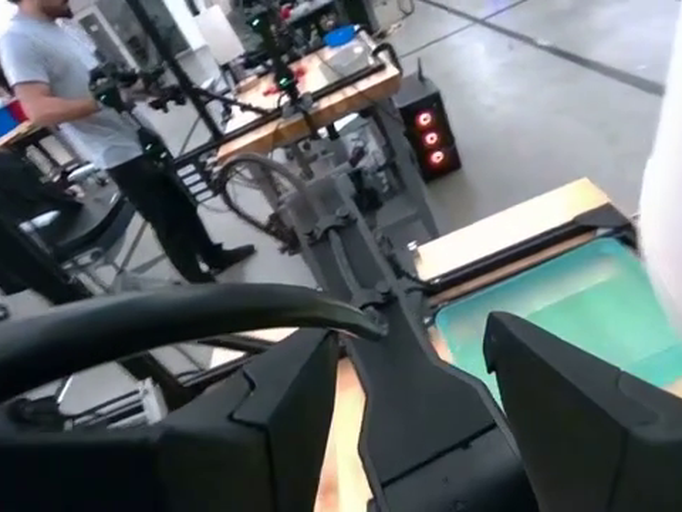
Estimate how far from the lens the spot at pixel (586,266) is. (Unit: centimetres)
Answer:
65.3 centimetres.
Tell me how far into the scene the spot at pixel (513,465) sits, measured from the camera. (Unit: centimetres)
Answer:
17.6 centimetres.
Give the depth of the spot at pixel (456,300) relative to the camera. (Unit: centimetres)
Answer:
71.7 centimetres.
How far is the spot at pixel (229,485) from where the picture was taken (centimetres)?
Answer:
4.7 centimetres.
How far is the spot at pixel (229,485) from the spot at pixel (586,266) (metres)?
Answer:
0.712 metres.
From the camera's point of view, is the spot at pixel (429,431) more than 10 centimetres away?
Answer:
Yes.
